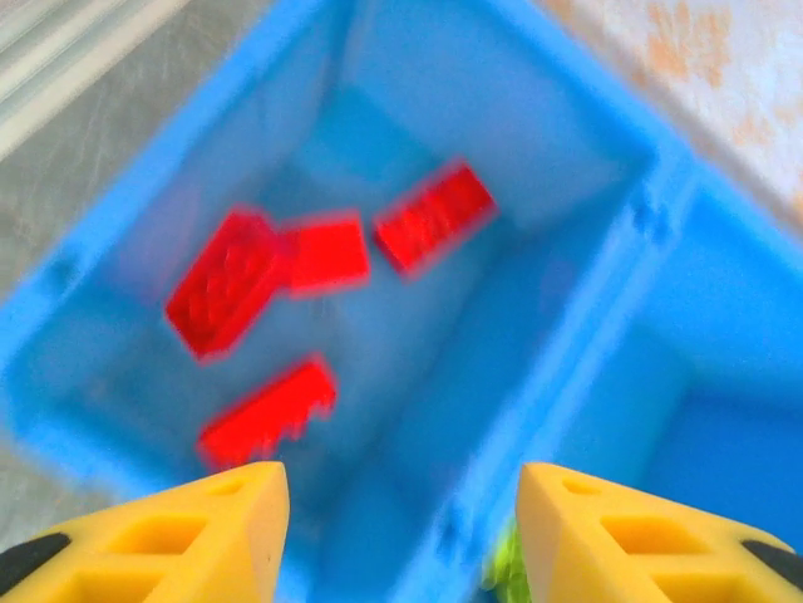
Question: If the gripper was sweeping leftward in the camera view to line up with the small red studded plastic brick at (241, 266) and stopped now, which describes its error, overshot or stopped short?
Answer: Stopped short

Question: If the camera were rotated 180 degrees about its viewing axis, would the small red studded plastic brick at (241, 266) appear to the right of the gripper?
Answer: Yes

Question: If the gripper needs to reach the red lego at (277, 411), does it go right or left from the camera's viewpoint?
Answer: Left

